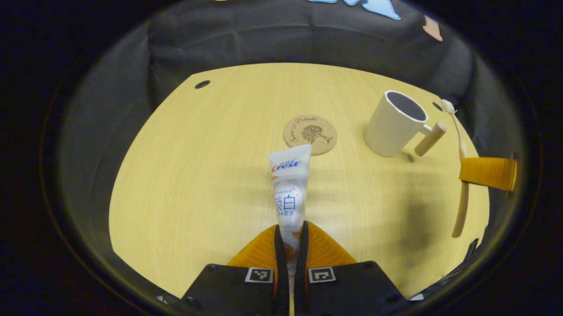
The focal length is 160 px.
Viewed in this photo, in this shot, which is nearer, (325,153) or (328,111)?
(325,153)

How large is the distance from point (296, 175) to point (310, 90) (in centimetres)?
33.5

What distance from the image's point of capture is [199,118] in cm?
33.4

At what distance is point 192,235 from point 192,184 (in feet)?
0.331

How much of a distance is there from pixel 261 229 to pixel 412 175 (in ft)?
0.958

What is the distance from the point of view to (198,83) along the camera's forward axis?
0.469 m

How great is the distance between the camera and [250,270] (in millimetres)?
63

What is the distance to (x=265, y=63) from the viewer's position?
53.3 cm

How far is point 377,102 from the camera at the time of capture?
13.34 inches

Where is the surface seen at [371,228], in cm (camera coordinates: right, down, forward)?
(13.1, 11.8, 17.5)

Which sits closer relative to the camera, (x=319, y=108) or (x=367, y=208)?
(x=367, y=208)

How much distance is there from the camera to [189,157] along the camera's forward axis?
0.268 metres

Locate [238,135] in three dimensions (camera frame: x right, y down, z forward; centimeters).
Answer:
(-8.6, -5.0, 29.1)

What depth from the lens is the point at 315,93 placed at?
1.201ft

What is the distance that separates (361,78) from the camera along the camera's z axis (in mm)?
433

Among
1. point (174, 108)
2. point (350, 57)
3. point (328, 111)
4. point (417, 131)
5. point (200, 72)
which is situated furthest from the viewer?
point (200, 72)

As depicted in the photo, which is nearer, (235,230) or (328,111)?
(235,230)

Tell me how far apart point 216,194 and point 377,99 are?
0.478m

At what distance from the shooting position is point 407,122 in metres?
0.157

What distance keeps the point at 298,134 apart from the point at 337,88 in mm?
245

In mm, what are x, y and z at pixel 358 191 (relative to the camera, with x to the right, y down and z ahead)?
(119, 59, 211)

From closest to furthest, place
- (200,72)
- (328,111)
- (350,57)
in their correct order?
(328,111) → (350,57) → (200,72)

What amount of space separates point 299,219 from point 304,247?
0.116 feet
